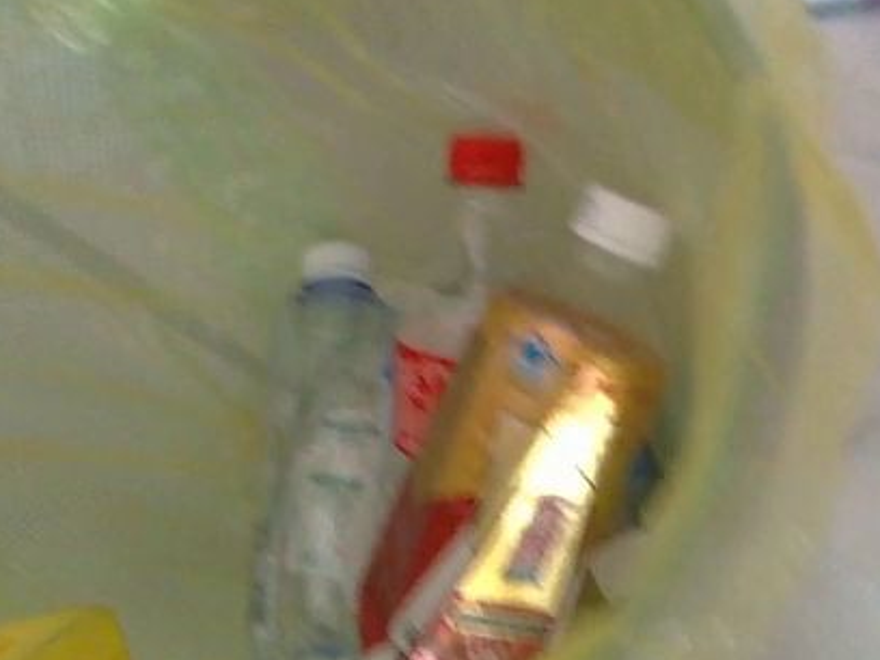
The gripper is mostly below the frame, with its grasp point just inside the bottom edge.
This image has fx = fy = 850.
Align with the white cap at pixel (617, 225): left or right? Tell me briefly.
Right.
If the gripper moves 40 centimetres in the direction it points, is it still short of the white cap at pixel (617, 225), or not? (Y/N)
N.
